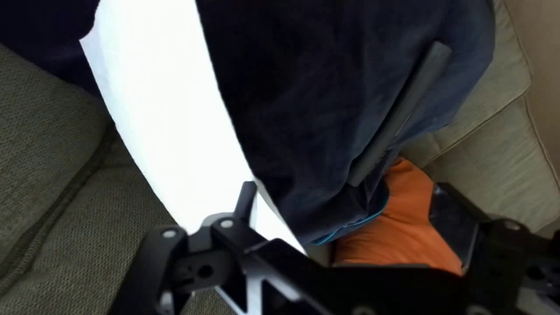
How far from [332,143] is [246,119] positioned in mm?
95

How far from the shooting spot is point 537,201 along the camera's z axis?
78.2cm

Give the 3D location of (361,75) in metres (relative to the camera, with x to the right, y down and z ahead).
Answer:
(0.076, -0.080, 0.309)

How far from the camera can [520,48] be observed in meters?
0.600

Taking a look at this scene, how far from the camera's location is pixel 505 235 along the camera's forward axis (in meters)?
0.109

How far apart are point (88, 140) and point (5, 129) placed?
0.076 m

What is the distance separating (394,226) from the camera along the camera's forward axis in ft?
1.930

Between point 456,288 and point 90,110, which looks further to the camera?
point 90,110

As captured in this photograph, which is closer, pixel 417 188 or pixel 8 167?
pixel 8 167

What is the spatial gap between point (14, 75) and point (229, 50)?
18.5 centimetres

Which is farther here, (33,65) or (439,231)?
(33,65)

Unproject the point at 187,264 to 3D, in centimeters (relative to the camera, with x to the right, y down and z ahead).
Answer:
(-3.2, 3.6, 11.0)

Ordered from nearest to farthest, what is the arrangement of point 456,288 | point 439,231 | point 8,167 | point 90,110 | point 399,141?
point 456,288 → point 439,231 → point 8,167 → point 90,110 → point 399,141

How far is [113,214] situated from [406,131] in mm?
354

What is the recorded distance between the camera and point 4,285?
0.277 m

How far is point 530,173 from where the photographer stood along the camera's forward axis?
750 mm

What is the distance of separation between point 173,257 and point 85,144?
0.299 metres

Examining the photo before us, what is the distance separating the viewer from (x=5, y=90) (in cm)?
27.0

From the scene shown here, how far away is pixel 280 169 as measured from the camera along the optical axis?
0.308 meters

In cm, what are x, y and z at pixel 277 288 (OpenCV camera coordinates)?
(-0.1, 3.4, 8.4)

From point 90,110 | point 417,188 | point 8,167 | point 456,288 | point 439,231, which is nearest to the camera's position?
point 456,288

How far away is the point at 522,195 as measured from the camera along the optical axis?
775mm

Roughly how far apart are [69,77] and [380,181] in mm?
387
